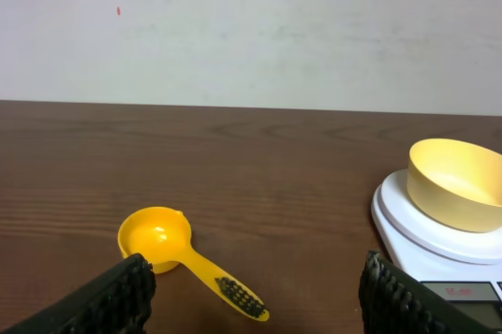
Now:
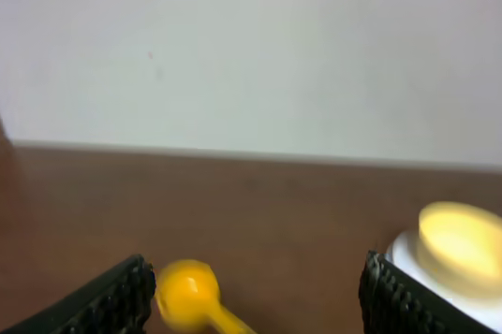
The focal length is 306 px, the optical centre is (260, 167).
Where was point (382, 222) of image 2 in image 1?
[367, 166]
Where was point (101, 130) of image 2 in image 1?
[56, 81]
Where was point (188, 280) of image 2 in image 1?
[156, 228]
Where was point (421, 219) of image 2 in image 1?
[412, 152]
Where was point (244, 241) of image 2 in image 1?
[221, 189]
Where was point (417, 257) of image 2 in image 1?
[407, 193]
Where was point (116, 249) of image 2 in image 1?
[74, 201]
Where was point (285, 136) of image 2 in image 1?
[262, 83]
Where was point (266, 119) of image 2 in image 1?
[241, 64]
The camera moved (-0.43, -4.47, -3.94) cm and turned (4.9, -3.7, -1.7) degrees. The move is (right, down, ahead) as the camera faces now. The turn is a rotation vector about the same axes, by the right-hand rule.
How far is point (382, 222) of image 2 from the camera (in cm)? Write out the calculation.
Same point in image 1: (367, 166)
Lens distortion: small
Corrected for the turn = (367, 166) rotated by (-4.9, 3.7, 1.7) degrees = (390, 196)
Shift in y = 196 - 222 = -26 px
Pixels from centre = 196 - 167 = 29 px
Depth = (focal length * move down - pixels from centre * move ahead) / shift = (306 * (-4.47) - 29 * (-3.94)) / (-26) = (-1367.82 - (-114.26)) / (-26) = -1253.56 / (-26) = 48.2 cm
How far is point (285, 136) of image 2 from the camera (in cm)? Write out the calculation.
Same point in image 1: (262, 83)
Lens distortion: small
Corrected for the turn = (262, 83) rotated by (-4.9, 3.7, 1.7) degrees = (284, 111)
Shift in y = 111 - 136 = -25 px
Pixels from centre = 111 - 167 = -56 px
Depth = (focal length * move down - pixels from centre * move ahead) / shift = (306 * (-4.47) - (-56) * (-3.94)) / (-25) = (-1367.82 - 220.64) / (-25) = -1588.46 / (-25) = 63.5 cm
